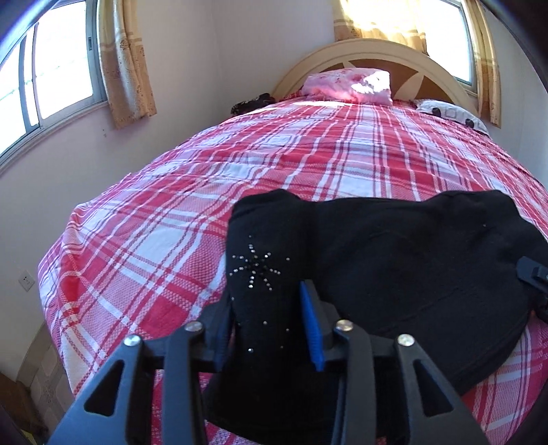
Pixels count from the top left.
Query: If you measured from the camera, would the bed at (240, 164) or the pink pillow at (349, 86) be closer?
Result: The bed
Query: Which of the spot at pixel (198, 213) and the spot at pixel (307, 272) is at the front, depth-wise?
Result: The spot at pixel (307, 272)
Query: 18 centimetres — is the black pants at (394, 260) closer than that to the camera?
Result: Yep
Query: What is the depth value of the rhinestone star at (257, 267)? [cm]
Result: 10.9 centimetres
